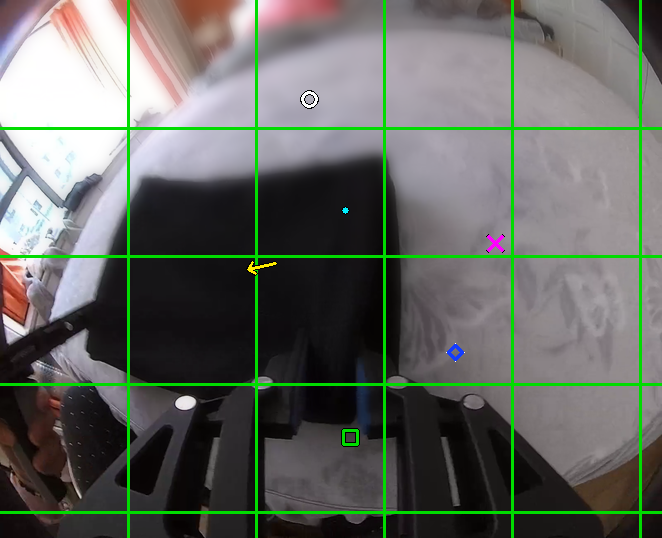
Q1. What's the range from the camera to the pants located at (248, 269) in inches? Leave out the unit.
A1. 7.2

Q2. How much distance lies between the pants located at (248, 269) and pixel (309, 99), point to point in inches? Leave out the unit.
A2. 14.2

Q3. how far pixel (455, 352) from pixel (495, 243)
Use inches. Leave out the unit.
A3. 3.6

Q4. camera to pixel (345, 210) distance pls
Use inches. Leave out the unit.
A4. 6.9

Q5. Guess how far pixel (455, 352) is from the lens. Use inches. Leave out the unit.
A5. 5.5

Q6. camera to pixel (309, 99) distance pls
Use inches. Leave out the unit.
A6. 15.0

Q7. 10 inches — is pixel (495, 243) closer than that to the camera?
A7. yes

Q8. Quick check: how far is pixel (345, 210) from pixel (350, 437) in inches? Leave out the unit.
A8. 5.9

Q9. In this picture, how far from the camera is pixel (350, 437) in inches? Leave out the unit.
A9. 5.2

